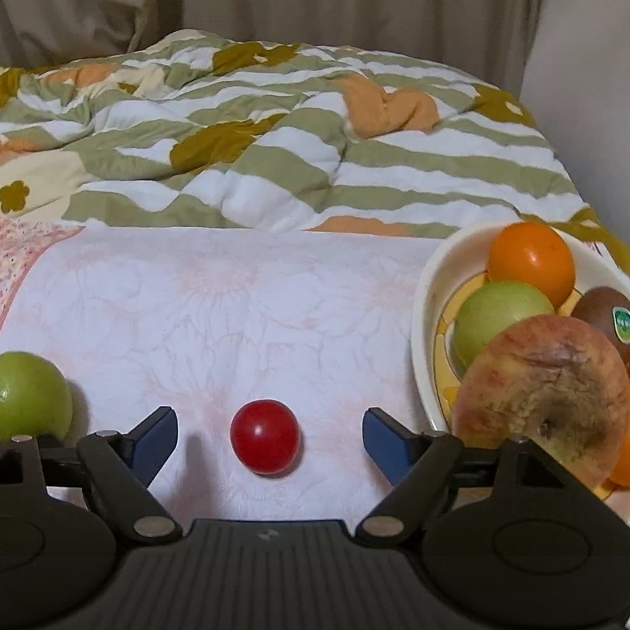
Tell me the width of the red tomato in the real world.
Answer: Approx. 1.2 inches
